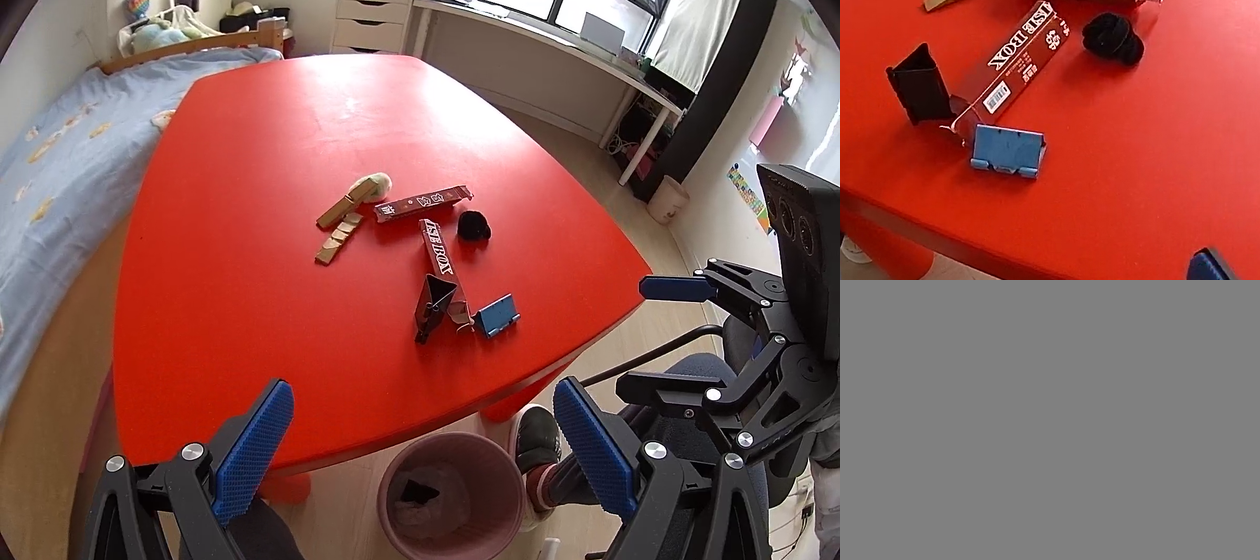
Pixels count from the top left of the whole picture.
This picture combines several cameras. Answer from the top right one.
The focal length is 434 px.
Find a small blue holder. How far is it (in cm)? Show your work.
Position in the image: (1008, 153)
Opposite edges: (971, 146), (1042, 157)
Size in the image = √((1042 - 971)² + (157 - 146)²) = 72 px
True size ≈ 3.3 cm
Distance = focal length · true size / size in the image = 434 · 3.3 / 72 = 19.9 cm
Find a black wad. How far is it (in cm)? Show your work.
Position in the image: (1113, 37)
Opposite edges: (1083, 28), (1143, 48)
Size in the image = √((1143 - 1083)² + (48 - 28)²) = 63 px
True size ≈ 3.4 cm
Distance = focal length · true size / size in the image = 434 · 3.4 / 63 = 23.4 cm
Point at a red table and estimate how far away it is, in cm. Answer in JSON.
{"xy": [1256, 117], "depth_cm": 19.7}
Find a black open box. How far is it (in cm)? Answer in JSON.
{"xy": [921, 93], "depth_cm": 20.6}
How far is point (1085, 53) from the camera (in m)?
0.234
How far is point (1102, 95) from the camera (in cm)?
21.8
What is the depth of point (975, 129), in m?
0.209
